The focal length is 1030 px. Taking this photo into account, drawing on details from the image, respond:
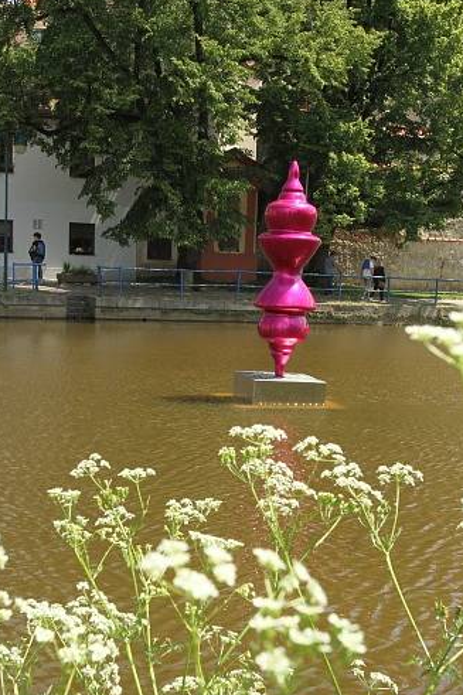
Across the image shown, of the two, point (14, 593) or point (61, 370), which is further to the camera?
point (61, 370)

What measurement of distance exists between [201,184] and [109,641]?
98.2 ft

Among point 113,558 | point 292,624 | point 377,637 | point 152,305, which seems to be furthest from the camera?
point 152,305

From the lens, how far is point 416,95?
34.4m

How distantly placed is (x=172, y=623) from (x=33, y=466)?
13.5ft

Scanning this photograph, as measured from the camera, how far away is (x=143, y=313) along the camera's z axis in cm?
2861

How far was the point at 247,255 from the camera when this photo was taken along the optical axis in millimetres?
41275

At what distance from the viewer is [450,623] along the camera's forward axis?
588 cm

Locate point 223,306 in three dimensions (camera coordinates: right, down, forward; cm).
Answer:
(-25, -117, 2942)

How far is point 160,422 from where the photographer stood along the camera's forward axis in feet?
40.2

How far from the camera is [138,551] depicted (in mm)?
3018

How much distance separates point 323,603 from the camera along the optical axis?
157 centimetres

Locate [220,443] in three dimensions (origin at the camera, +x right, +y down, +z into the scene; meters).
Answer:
(-0.12, 1.03, 10.94)

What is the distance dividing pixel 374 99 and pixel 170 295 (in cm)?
1085

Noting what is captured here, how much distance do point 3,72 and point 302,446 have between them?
2902cm

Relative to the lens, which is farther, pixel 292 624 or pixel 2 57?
pixel 2 57

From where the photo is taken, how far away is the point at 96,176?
3361 cm

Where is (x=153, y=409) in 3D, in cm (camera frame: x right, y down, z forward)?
(-101, 81, 1321)

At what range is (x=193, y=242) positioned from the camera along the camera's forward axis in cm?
3196

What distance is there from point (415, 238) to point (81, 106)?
12.1 meters

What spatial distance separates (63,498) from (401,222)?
31183mm

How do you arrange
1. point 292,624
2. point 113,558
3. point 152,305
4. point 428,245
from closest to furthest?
point 292,624 < point 113,558 < point 152,305 < point 428,245

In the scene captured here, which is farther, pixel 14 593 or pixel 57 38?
pixel 57 38
